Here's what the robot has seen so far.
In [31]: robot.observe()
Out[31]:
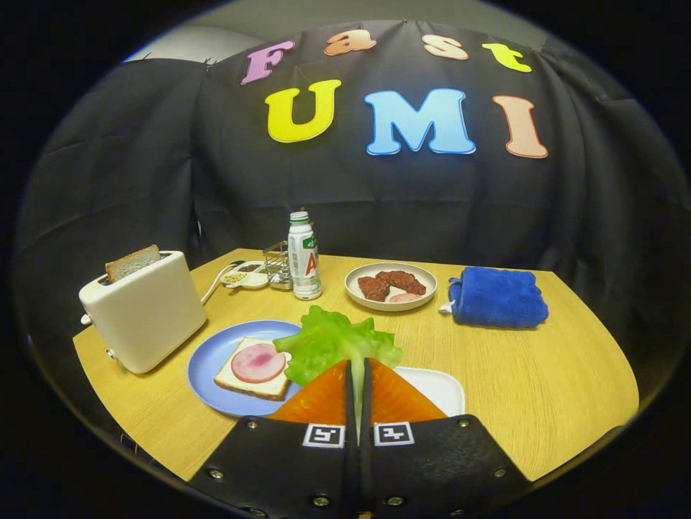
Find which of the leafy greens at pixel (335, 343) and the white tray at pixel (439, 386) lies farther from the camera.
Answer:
the white tray
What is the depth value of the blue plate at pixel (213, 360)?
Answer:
about 27.7 centimeters
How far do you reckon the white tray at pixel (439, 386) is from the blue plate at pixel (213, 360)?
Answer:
about 32.3 centimeters
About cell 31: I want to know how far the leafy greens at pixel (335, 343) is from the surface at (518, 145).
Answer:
about 83.7 centimeters
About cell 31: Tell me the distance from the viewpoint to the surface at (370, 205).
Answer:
about 74.7 centimeters
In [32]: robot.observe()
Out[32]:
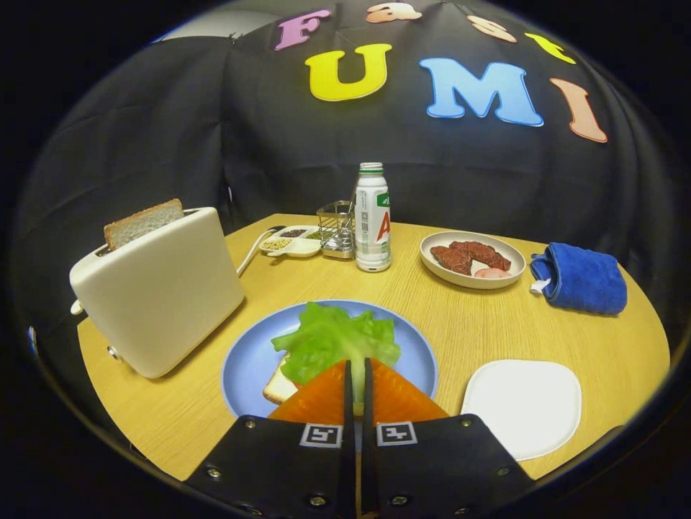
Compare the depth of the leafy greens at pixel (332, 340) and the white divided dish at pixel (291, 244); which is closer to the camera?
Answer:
the leafy greens
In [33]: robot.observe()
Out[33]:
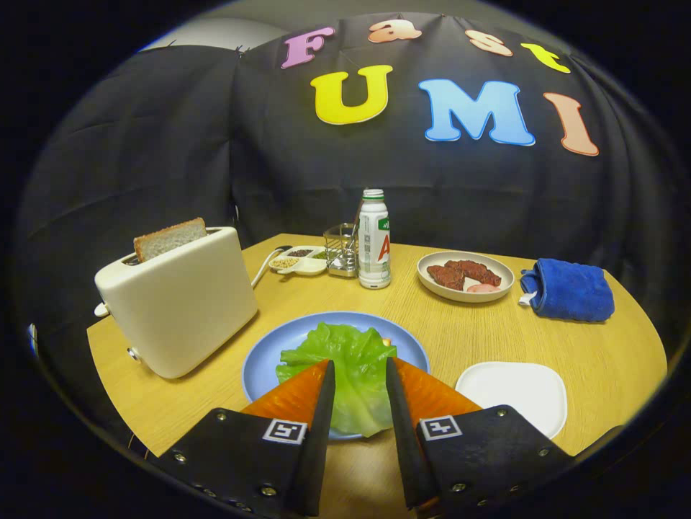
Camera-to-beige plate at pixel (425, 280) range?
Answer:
about 41.3 centimeters
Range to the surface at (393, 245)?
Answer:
about 71.0 centimeters
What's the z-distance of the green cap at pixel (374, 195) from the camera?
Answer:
about 39.7 centimeters
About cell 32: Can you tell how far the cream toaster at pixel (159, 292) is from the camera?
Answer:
about 18.4 centimeters
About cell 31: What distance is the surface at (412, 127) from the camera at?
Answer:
about 61.3 centimeters
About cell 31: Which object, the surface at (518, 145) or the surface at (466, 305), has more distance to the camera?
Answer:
the surface at (518, 145)
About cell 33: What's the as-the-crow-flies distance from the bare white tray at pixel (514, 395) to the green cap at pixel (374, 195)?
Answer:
about 40.7 centimeters
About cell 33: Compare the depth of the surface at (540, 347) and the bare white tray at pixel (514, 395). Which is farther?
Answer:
the surface at (540, 347)
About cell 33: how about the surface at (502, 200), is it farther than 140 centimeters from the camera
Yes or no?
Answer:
no
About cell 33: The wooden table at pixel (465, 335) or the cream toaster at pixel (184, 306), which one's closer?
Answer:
the cream toaster
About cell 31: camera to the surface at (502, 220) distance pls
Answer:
about 61.9 centimeters
